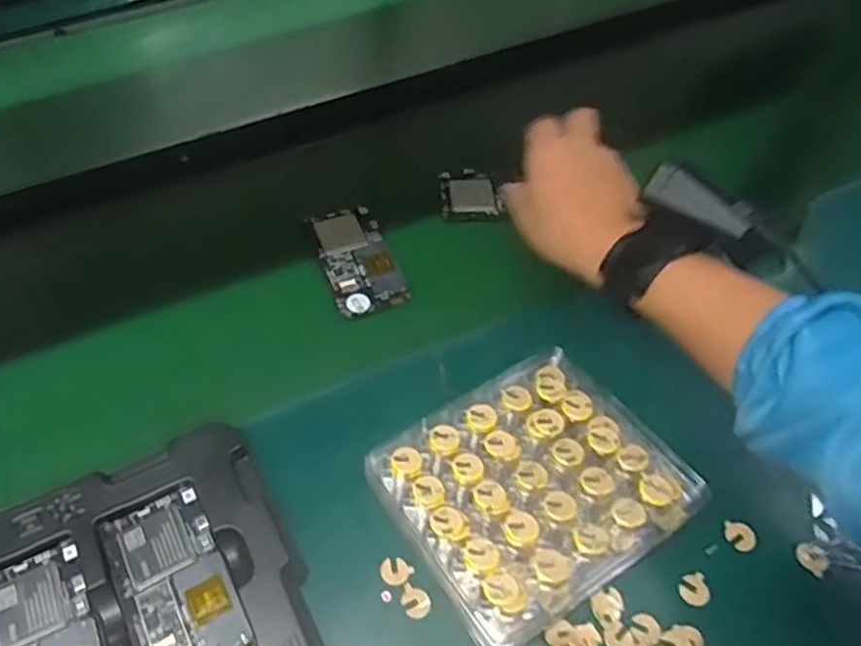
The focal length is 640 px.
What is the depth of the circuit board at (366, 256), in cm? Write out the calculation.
Endpoints: (340, 210), (378, 311)
Real size ~ 9.8 cm
Size in pixels = sqrt((378 - 340)**2 + (311 - 210)**2) = 108 px
Distance = focal length * real size / size in pixels = 640 * 9.8 / 108 = 58.1 cm
